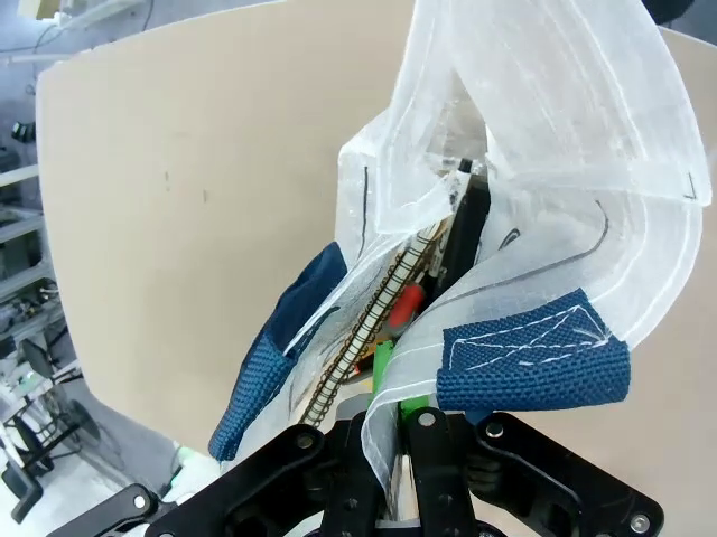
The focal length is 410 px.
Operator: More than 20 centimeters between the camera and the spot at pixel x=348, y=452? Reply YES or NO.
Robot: NO
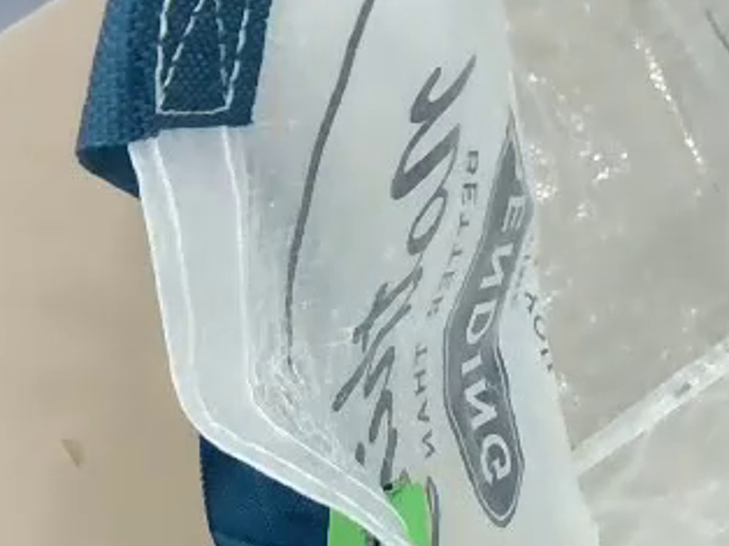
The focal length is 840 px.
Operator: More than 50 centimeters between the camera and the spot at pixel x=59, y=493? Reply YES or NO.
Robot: NO
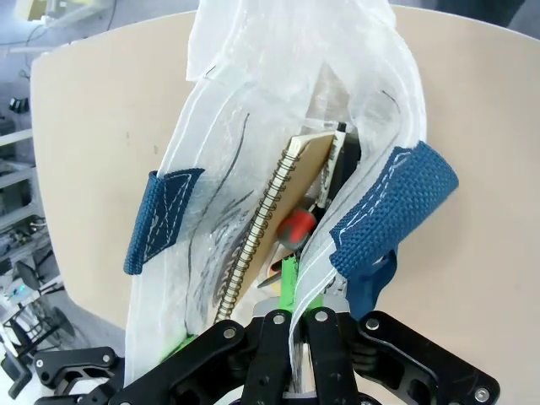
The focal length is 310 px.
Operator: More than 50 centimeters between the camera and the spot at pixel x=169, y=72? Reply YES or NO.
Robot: NO
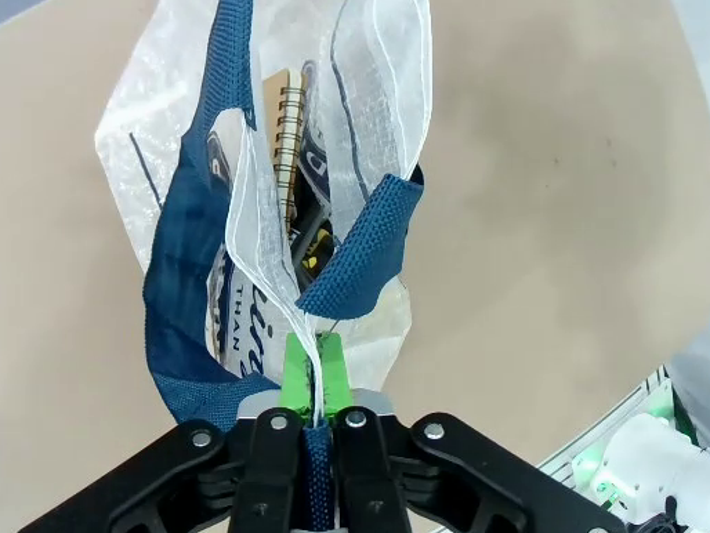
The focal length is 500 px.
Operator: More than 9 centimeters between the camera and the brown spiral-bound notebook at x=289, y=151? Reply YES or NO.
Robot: YES
